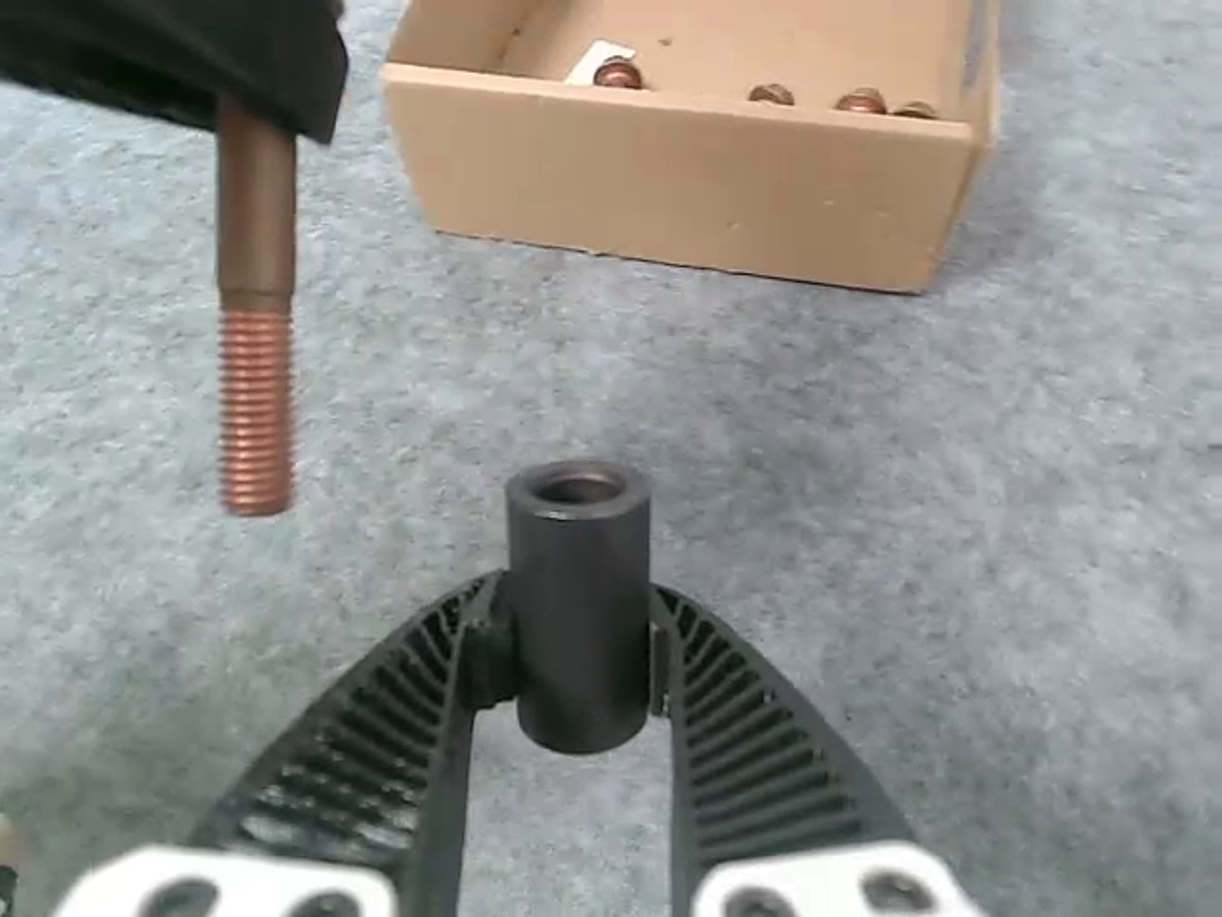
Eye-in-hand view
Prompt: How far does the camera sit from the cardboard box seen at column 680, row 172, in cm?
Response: 27.7cm

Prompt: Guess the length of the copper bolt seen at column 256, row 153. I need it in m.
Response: 0.052m

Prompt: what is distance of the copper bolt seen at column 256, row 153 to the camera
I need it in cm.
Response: 11.1cm

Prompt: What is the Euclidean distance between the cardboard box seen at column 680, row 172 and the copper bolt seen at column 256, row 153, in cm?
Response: 18.6cm

